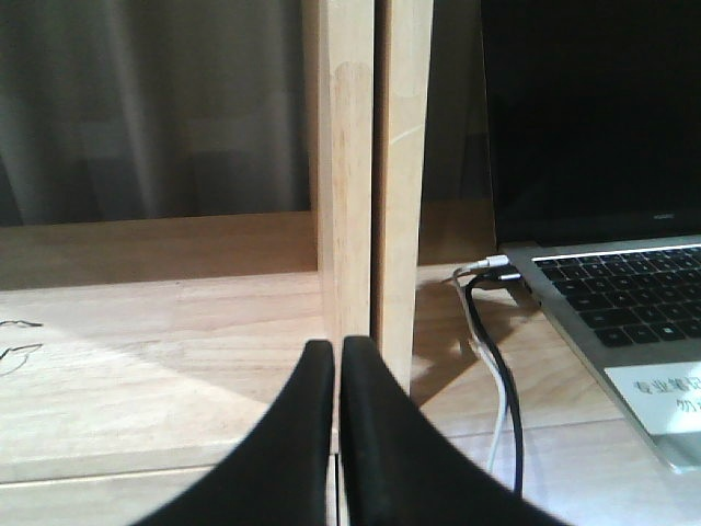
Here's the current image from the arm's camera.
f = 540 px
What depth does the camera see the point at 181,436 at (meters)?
0.296 m
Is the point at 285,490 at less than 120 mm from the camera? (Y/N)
Y
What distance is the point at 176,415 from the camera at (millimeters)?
309 mm
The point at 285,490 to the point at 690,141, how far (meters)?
0.525 m
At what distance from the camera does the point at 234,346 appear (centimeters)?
36.1 cm
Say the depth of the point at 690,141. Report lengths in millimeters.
471 mm
